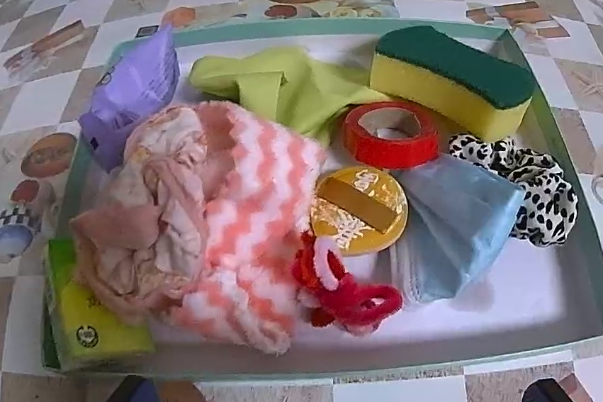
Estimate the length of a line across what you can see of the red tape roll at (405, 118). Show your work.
Actual size ≈ 5.2 cm
Opposite edges: (343, 135), (438, 135)
Size in the image = 438 − 343 = 95 px
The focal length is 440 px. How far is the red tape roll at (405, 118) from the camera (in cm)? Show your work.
Distance = focal length × actual size / size in the image = 440 × 5.2 / 95 = 24.1 cm
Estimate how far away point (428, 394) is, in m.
0.204
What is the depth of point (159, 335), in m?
0.210
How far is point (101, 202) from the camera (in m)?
0.173
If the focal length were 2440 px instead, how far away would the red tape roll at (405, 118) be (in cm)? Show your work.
Distance = focal length × actual size / size in the image = 2440 × 5.2 / 95 = 133.6 cm
